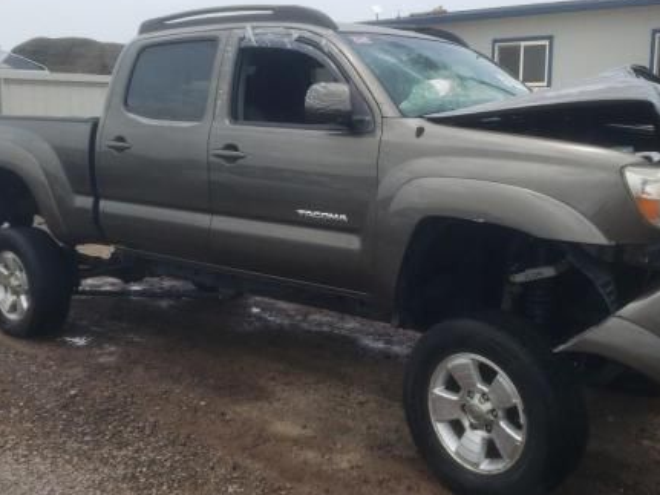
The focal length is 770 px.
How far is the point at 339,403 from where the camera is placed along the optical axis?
4.27m

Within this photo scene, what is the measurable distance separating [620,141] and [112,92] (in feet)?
10.2

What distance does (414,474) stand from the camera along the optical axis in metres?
3.43

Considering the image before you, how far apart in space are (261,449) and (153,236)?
152 cm

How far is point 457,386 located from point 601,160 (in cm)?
114

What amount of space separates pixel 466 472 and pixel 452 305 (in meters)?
0.90

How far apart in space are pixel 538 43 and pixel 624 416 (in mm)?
13507

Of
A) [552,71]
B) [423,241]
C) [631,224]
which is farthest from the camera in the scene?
[552,71]

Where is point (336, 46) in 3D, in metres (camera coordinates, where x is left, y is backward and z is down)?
(-0.03, -3.78, -0.99)

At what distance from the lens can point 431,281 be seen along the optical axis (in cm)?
362

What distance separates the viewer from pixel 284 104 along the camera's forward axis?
4.30 metres

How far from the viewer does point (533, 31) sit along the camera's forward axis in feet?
53.1

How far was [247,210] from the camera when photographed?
4016 millimetres

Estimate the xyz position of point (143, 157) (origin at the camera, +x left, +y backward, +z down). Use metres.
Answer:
(1.08, -4.53, -0.52)

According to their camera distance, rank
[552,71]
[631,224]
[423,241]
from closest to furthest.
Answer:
[631,224]
[423,241]
[552,71]

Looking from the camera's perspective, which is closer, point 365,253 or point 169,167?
point 365,253

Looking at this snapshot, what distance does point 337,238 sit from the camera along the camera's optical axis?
3640 mm

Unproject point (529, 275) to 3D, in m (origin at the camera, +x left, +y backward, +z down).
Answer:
(-0.82, -3.10, 0.11)

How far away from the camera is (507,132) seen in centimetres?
314

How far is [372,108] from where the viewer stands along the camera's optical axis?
3534 millimetres

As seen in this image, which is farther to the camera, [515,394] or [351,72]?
[351,72]

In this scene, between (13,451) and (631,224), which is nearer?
(631,224)

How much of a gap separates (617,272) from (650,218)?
0.45m
